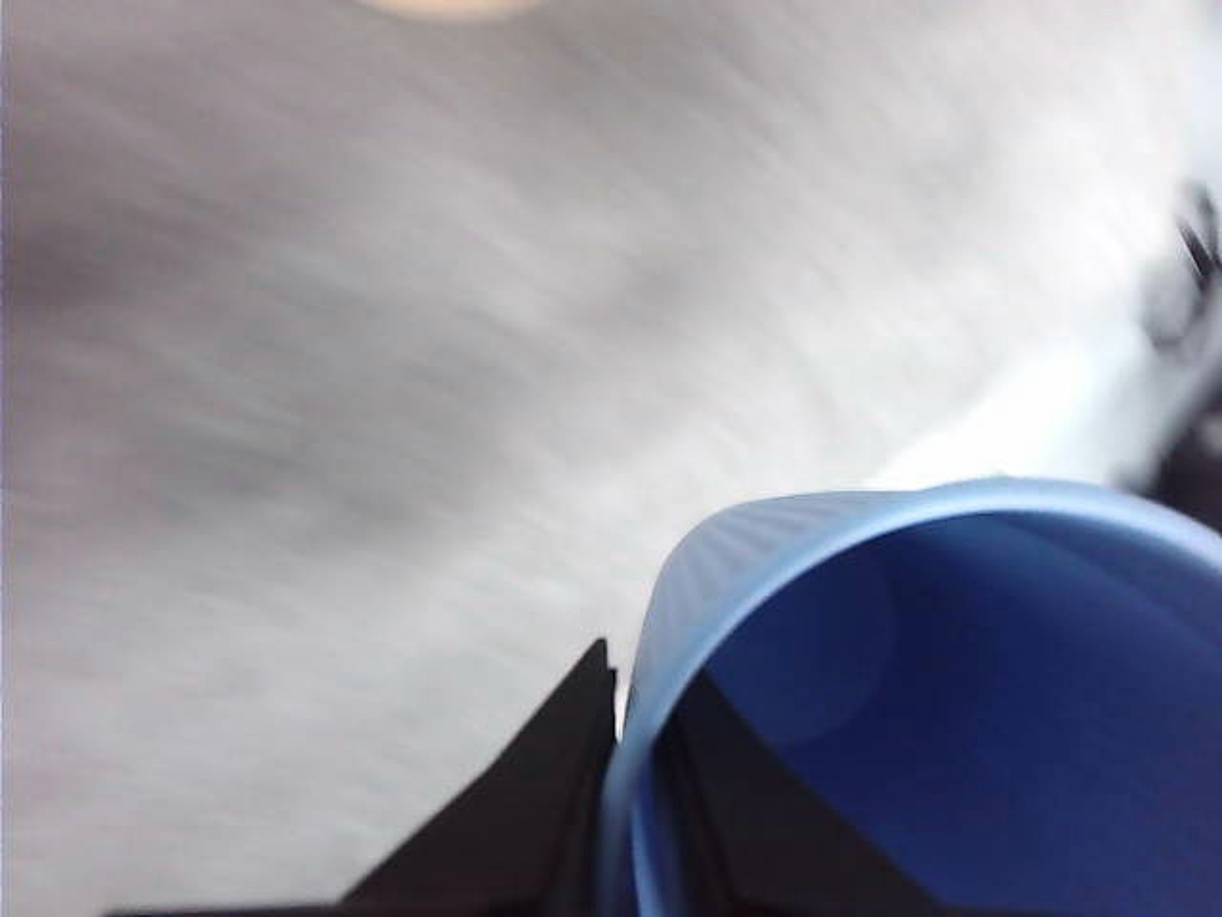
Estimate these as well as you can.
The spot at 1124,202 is 0.9 in above the table.
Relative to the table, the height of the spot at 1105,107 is 0.7 in.
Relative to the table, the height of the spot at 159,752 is 0.0 in.
